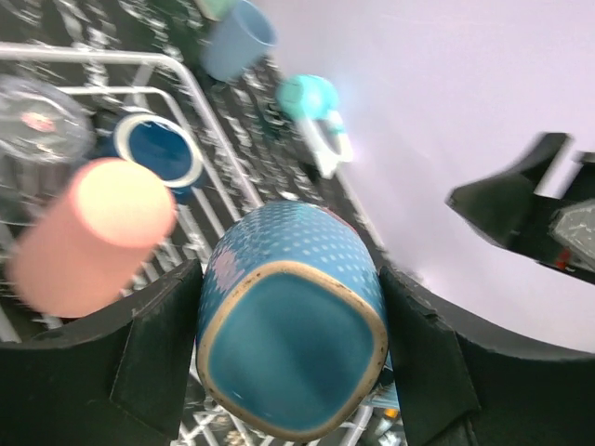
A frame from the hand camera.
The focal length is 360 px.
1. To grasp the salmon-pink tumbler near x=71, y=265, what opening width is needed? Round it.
About 0.07 m.
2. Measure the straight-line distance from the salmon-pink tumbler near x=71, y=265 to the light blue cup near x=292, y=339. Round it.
About 0.19 m.
